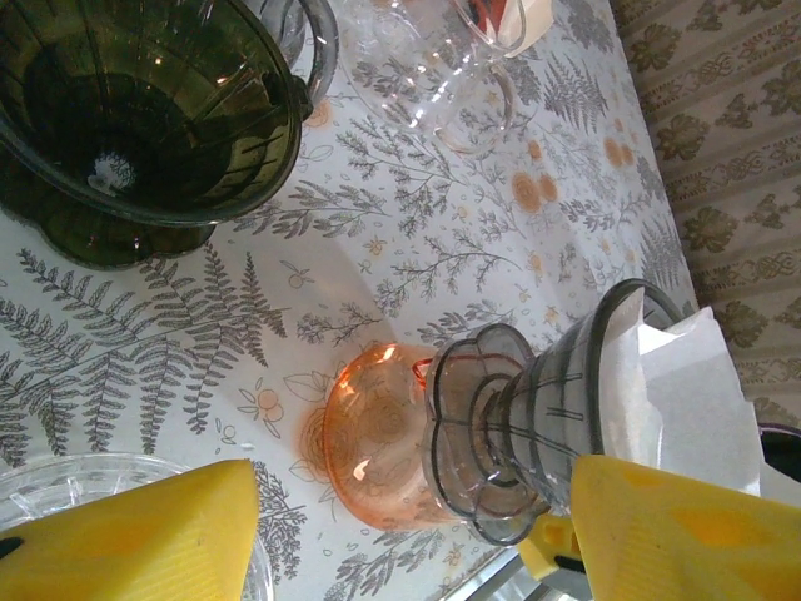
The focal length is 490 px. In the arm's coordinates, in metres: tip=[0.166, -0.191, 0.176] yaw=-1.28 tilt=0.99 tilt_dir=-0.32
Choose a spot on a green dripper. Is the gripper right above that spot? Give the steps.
Green dripper: pixel (138, 113)
Spot straight below the gripper: (170, 467)
Offset right in the picture ≈ -0.039 m
Offset up in the picture ≈ 0.148 m
Picture right, in the arm's axes = (cos(yaw), sin(yaw)) = (cos(-1.28), sin(-1.28)) = (0.287, -0.958)
Picture up, in the arm's axes = (-sin(yaw), cos(yaw)) = (0.958, 0.287)
Move = offset right × picture right + offset up × picture up = -0.039 × (0.287, -0.958) + 0.148 × (0.958, 0.287) = (0.131, 0.080) m
New position = tip + move = (0.166, -0.191) + (0.131, 0.080) = (0.297, -0.111) m
Length of the move = √(0.131² + 0.080²) = 0.153 m
Lined up (within 0.02 m)? 0.153 ≥ 0.02, so no
